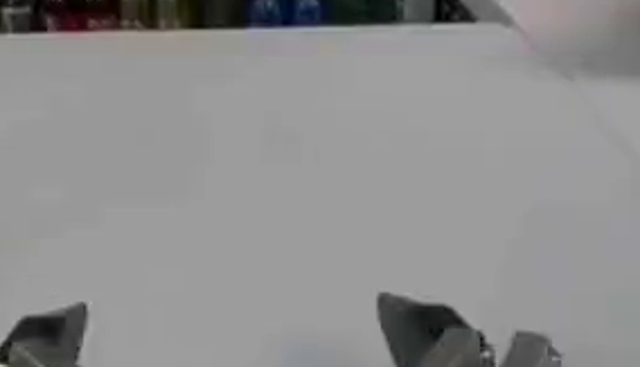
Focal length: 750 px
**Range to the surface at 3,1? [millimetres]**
The surface at 3,1 has a depth from the camera of 1317 millimetres.

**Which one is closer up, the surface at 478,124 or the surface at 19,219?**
Of the two, the surface at 478,124 and the surface at 19,219, the one nearest the camera is the surface at 19,219.

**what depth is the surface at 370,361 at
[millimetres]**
The surface at 370,361 has a depth from the camera of 328 millimetres.

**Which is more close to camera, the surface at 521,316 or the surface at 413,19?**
Of the surface at 521,316 and the surface at 413,19, the camera is closer to the surface at 521,316.

